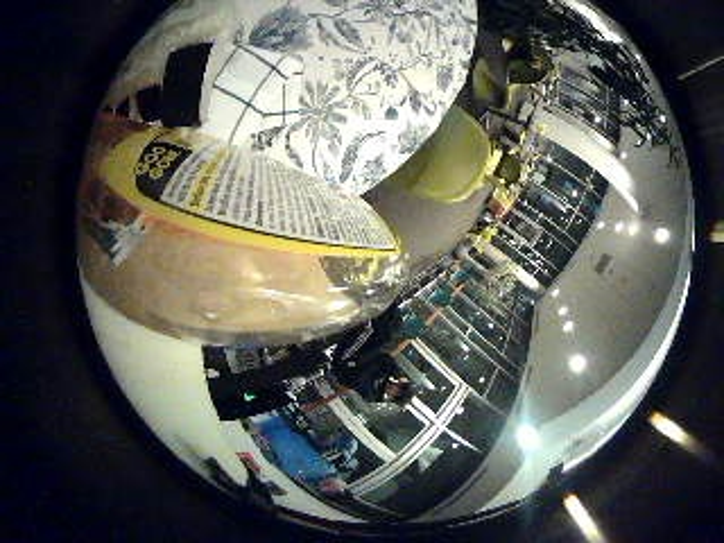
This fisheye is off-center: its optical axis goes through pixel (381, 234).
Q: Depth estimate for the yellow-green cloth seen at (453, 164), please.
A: 0.689 m.
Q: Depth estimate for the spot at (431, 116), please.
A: 0.376 m.
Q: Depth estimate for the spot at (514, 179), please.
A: 2.607 m.
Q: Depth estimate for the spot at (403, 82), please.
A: 0.272 m.
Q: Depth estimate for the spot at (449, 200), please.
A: 0.733 m.
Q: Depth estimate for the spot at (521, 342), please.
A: 2.544 m.
